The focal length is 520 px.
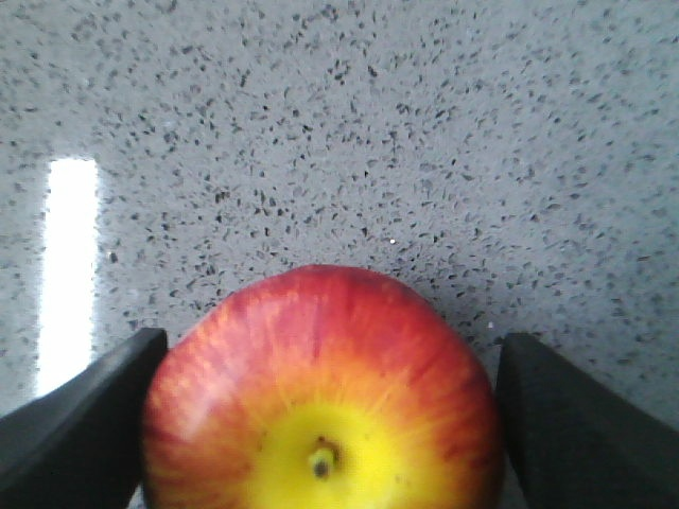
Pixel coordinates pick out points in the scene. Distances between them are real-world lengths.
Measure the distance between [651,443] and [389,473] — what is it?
0.131 ft

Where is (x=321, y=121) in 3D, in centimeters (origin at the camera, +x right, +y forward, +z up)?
(-0.5, 16.4, 3.7)

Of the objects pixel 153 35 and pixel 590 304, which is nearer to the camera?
pixel 590 304

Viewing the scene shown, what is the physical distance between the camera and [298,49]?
168 millimetres

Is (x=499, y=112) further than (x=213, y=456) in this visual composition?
Yes

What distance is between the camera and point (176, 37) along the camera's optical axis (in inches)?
6.73

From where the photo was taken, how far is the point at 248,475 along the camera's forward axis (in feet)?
0.29

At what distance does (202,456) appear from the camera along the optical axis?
9.0 centimetres

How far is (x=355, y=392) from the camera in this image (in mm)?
90

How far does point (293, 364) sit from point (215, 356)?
15 mm

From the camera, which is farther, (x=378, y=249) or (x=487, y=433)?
(x=378, y=249)

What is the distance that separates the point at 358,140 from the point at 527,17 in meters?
0.07

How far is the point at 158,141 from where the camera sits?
0.17 m

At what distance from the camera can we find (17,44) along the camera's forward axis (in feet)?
0.57

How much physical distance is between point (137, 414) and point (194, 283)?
60 millimetres

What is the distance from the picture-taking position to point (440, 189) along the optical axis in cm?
15.9

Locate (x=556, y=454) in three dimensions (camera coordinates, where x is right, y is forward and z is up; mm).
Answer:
(35, 84, -35)
